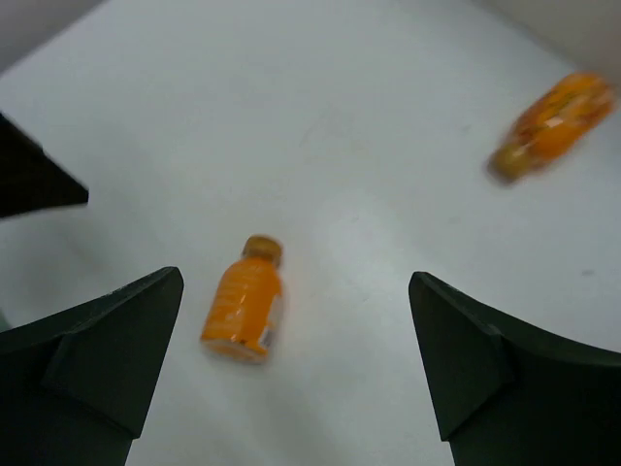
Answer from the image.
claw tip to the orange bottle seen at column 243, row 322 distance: 0.21 m.
